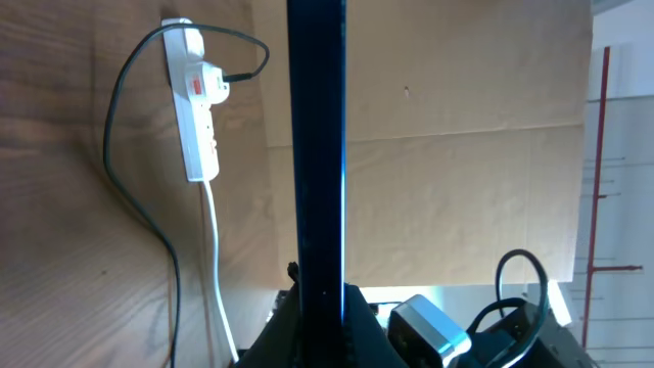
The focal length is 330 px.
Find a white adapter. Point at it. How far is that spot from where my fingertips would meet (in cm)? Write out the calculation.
Where the fingertips would meet: at (326, 301), depth ~ 9.5 cm
White adapter: at (200, 90), depth ~ 40.8 cm
Forward = object depth - fingertip depth = 40.8 - 9.5 = 31.3 cm
Right of the fingertips ~ -15.8 cm
Down from the fingertips ~ -14.9 cm
Total distance = sqrt(forward**2 + right**2 + down**2) = sqrt(31.3**2 + (-15.8)**2 + (-14.9)**2) = 38.1 cm
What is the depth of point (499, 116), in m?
0.818
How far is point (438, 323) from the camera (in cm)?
18.2
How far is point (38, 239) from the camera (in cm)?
23.2
